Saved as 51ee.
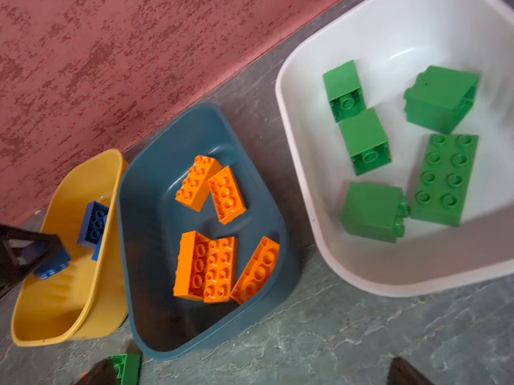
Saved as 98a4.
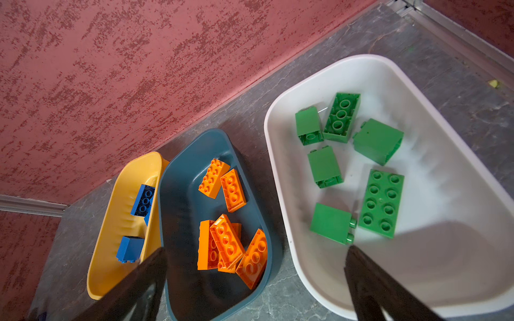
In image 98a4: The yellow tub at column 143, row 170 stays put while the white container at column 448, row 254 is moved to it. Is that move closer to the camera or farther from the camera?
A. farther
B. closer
A
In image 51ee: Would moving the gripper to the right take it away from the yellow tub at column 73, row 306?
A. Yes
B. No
A
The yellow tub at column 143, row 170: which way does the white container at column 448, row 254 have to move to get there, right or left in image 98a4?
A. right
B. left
B
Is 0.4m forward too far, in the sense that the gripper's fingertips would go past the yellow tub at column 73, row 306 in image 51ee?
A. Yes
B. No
A
